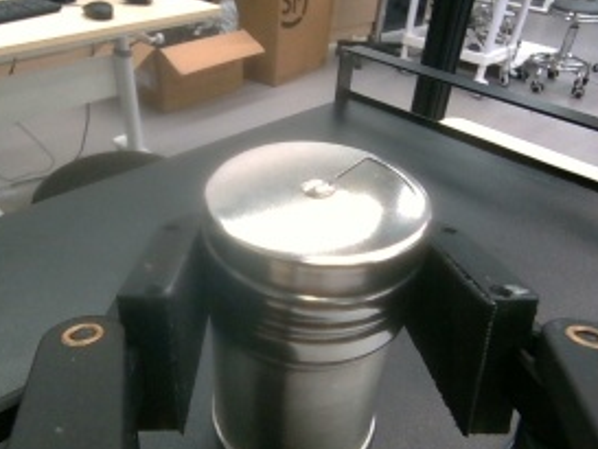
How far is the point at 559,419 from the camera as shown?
6.3 cm

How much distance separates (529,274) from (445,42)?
4.190 feet

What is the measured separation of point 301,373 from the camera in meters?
0.080

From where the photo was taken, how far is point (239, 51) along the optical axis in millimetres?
2207

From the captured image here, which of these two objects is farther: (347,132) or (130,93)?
(130,93)

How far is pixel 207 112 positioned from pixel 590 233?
218.9 cm

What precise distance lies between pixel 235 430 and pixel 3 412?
44mm

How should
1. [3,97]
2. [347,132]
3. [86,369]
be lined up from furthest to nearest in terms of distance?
[3,97], [347,132], [86,369]

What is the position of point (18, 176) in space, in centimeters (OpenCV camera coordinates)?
(-110.9, -19.1, 178.4)

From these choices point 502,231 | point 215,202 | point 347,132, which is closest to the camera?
point 215,202

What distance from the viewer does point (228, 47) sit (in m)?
2.195

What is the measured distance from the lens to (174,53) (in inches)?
80.95

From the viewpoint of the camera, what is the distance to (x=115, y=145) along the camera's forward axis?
6.753 ft

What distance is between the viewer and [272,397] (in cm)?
8.4

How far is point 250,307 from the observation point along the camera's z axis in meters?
0.077

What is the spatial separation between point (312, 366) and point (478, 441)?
8.1 cm

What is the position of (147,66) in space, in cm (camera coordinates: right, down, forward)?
(-70.2, -73.0, 215.8)

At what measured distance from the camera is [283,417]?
85mm

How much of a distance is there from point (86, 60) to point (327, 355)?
1.659 metres

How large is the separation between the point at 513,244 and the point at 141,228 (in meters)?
0.161

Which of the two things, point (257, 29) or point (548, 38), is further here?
point (548, 38)

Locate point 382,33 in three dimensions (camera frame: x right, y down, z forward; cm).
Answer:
(54.1, -125.9, 322.3)

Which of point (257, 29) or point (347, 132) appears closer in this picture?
point (347, 132)
